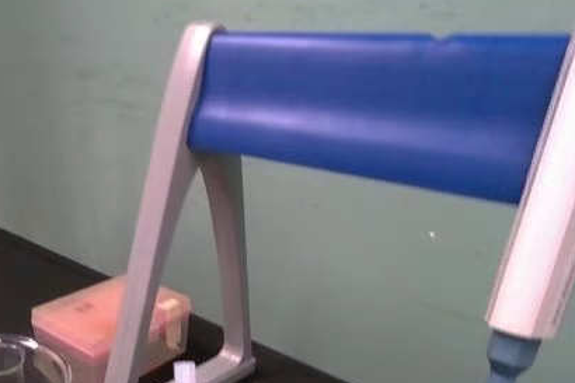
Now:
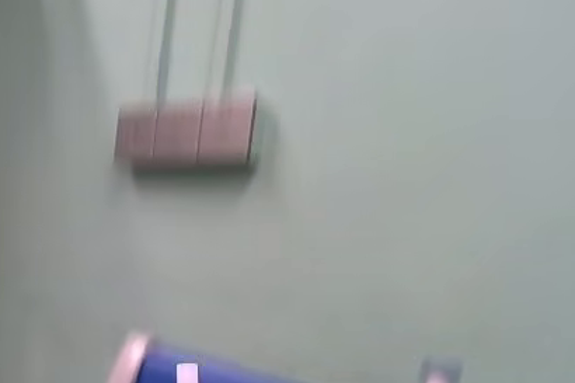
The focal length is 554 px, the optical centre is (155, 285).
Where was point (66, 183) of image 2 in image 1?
out of view
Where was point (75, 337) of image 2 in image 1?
[138, 103]
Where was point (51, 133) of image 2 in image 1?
out of view
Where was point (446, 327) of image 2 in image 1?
out of view
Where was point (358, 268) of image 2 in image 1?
out of view
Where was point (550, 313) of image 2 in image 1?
out of view
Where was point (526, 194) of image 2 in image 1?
out of view
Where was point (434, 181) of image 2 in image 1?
out of view
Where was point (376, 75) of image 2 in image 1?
out of view
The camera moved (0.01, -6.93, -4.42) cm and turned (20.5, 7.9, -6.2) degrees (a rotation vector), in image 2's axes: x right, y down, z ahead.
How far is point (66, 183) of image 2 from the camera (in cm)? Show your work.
In image 1: out of view, so can't triangulate
Depth by eye ≈ 105.4 cm
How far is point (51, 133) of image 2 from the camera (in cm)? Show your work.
In image 1: out of view, so can't triangulate
Depth by eye ≈ 108.8 cm
